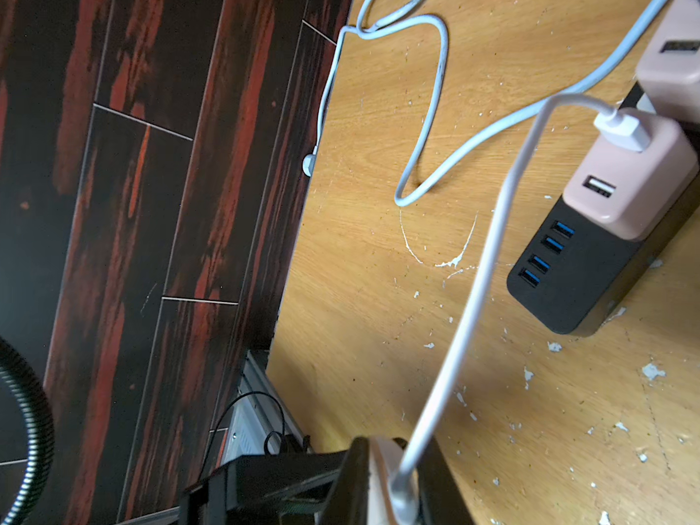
| the surface at (10, 170) distance to camera (millimeters) | 429 |
| distance between the surface at (256, 344) and the surface at (10, 170) (millimeters) | 389 |
| camera depth of the surface at (235, 273) (millimeters) | 587 |
| Euclidean the surface at (169, 166)–the surface at (235, 273) (millimeters) | 179 |
| proximity winner the surface at (256, 344) vs the surface at (169, 166) | surface at (169, 166) |
| measured depth of the surface at (642, 154) (millimeters) | 117 |
